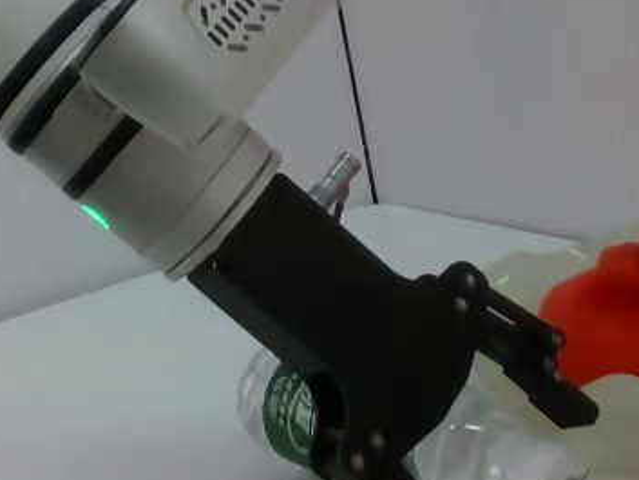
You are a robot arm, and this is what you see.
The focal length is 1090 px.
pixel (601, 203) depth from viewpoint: 779 mm.
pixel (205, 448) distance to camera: 585 mm.
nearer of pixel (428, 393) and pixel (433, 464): Pixel (428, 393).
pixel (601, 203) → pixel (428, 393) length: 454 mm.
